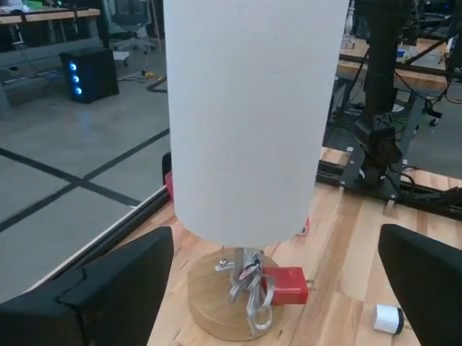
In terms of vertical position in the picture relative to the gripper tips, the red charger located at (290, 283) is further down.
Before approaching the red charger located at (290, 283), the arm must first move 2 in right and 9 in down.
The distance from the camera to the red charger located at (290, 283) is 17 in.
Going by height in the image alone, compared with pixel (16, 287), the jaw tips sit higher.
